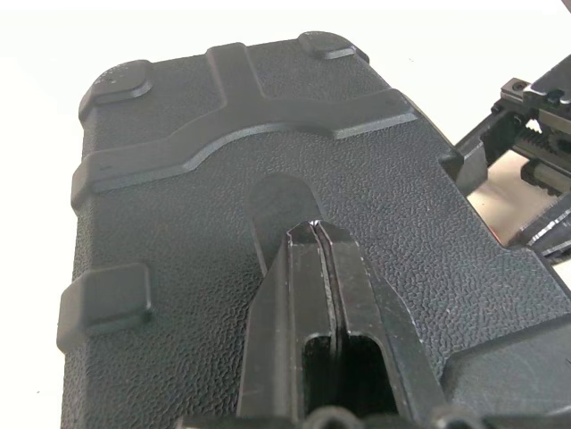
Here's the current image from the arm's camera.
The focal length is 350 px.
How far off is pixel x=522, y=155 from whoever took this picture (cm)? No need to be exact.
Pixel x=522, y=155 sits about 17 centimetres away.
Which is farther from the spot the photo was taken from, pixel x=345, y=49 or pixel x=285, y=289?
Pixel x=345, y=49, I'd say.
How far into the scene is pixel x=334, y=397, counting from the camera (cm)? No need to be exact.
The camera is 6 centimetres from pixel x=334, y=397.
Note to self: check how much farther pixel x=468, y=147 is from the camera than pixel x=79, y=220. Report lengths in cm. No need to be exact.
It's 4 centimetres deeper.
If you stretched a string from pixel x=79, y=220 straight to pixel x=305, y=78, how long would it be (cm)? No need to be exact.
10 centimetres
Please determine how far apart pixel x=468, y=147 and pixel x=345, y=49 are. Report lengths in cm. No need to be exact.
Looks like 7 centimetres.
